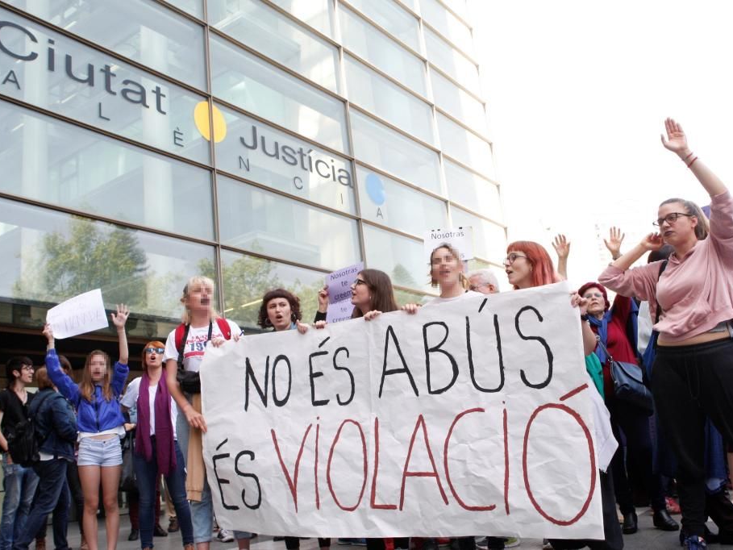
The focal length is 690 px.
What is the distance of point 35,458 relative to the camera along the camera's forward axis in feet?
16.4

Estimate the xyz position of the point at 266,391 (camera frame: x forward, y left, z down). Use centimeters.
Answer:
(385, 55, 64)

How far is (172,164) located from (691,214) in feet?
24.5

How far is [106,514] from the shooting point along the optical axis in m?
4.67

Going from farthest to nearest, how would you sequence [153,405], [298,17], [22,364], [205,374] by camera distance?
[298,17] > [22,364] > [153,405] > [205,374]

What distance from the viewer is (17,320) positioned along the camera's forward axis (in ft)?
25.1

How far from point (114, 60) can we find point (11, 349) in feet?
12.8

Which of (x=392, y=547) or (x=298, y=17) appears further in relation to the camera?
(x=298, y=17)

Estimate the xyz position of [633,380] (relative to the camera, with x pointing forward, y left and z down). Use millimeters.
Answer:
(4270, -1651, 651)

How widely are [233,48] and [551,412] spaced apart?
9712 mm

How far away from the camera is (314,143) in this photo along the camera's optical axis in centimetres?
1199

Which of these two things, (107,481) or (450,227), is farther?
(450,227)

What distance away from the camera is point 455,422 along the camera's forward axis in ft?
10.5

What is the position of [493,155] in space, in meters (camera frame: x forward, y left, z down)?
(17.67, -3.25, -3.06)

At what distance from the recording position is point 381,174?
43.6 ft

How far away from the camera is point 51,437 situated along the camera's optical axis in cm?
505

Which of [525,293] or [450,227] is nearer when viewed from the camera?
[525,293]

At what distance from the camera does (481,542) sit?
4776 millimetres

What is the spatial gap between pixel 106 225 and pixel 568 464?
6939mm

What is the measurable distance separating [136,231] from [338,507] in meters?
6.17

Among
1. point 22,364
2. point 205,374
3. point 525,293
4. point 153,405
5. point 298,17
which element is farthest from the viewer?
point 298,17

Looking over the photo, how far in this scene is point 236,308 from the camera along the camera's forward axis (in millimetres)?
9821

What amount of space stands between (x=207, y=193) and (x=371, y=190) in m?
3.82
